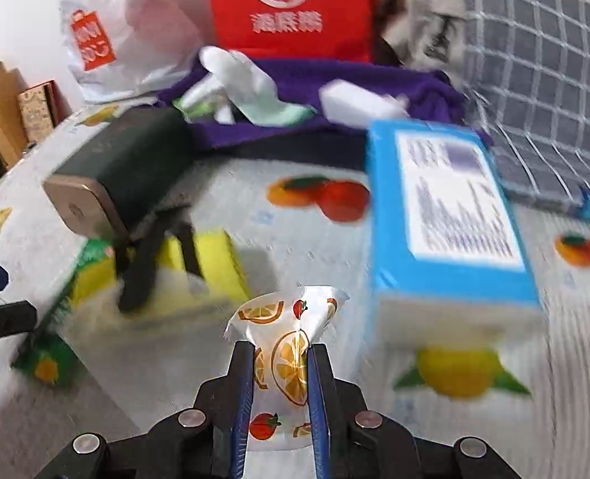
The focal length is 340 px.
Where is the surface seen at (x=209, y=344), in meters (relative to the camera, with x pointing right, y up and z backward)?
(-0.048, -0.059, -0.183)

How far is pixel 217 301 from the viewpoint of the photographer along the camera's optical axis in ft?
0.610

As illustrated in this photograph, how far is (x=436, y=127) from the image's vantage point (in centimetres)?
23.4

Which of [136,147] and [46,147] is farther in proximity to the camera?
[46,147]

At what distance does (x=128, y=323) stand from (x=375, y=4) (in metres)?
0.466

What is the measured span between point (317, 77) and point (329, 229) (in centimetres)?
27.6

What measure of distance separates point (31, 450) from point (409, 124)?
345mm

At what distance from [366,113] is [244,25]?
0.935 feet

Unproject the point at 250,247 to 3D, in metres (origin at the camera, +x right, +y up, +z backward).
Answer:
(-0.032, -0.006, -0.245)

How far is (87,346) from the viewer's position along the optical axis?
0.517ft

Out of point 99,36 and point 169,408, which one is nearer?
point 169,408

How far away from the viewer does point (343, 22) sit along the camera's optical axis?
1.265ft

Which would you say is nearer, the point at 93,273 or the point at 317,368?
the point at 317,368

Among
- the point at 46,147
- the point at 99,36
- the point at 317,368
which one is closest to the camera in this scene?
the point at 317,368

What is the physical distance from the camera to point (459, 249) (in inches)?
6.17

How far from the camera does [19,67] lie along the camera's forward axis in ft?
2.131

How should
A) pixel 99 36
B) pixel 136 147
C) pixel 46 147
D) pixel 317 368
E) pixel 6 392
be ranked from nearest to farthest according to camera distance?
pixel 317 368
pixel 6 392
pixel 136 147
pixel 99 36
pixel 46 147

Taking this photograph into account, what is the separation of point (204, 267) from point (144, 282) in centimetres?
3.7

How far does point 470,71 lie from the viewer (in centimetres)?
31.1

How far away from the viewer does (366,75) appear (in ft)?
1.355

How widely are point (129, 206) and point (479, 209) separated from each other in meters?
0.246

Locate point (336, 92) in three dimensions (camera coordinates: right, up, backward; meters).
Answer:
(0.039, 0.136, -0.296)

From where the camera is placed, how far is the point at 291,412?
113 mm
